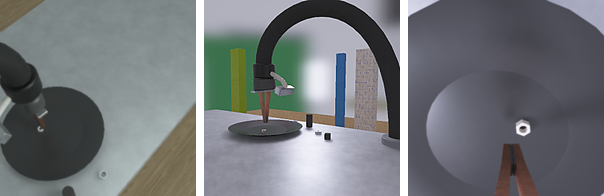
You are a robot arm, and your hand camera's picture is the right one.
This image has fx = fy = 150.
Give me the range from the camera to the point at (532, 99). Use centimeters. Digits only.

14.0

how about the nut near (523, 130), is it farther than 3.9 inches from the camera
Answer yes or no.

Yes

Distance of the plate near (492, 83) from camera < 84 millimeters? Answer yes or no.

No

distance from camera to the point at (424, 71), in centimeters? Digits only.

12.5

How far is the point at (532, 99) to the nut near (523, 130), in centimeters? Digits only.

3.3

